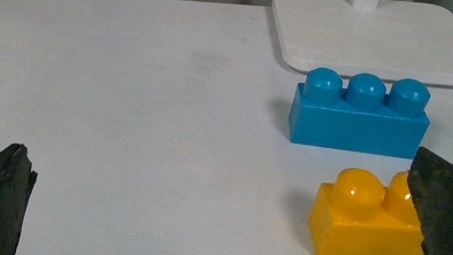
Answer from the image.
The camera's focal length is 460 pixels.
[request] whats the distance gripper tips -> the yellow block at (362,222)
[reply] roughly 19.1 centimeters
